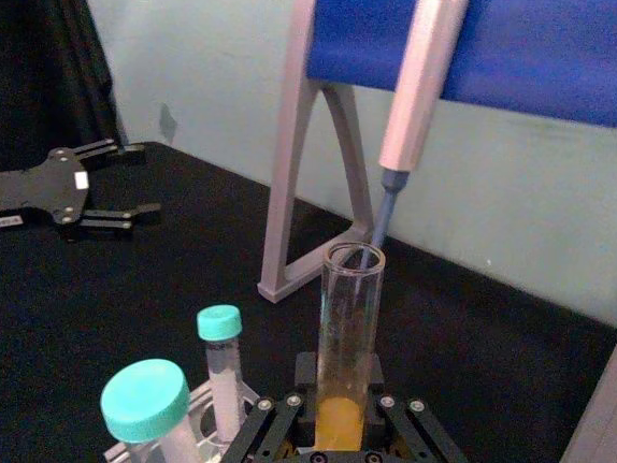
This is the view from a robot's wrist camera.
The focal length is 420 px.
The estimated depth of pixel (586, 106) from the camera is 8 inches.
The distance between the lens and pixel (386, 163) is 10 inches.
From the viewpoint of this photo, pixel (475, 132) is 15 inches away.
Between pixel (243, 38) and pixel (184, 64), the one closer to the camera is pixel (243, 38).
